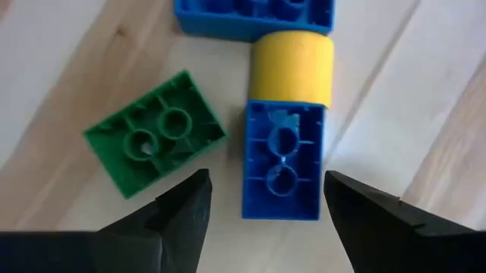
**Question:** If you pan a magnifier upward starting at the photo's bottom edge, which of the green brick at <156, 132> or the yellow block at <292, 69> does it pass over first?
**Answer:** the green brick

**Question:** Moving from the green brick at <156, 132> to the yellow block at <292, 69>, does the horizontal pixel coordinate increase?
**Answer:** yes

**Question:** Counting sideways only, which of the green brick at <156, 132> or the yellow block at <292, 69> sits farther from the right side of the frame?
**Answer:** the green brick

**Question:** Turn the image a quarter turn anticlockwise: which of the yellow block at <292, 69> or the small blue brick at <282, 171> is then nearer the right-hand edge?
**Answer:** the small blue brick

